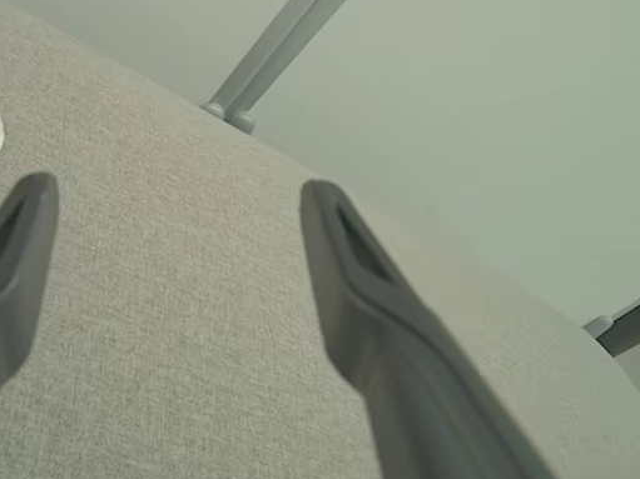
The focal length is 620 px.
how far away is the point at (x=555, y=148) from the camera in this shot
(a) 37.6 centimetres (b) 100.7 centimetres (c) 61.6 centimetres (d) 164.7 centimetres
=> (b) 100.7 centimetres
I'd like the distance from the camera to the point at (x=531, y=353).
(a) 57.3 centimetres (b) 115.0 centimetres (c) 230.6 centimetres
=> (a) 57.3 centimetres
From the camera, how far is the point at (x=385, y=285)?
(a) 8.9 centimetres (b) 4.4 centimetres (c) 2.2 centimetres
=> (a) 8.9 centimetres
The point at (x=53, y=140) is how far from the camera?
(a) 61.2 centimetres (b) 255.9 centimetres (c) 29.9 centimetres (d) 125.1 centimetres
=> (c) 29.9 centimetres
Estimate how far from the lens the point at (x=49, y=478) is.
(a) 19.9 centimetres (b) 9.4 centimetres
=> (a) 19.9 centimetres
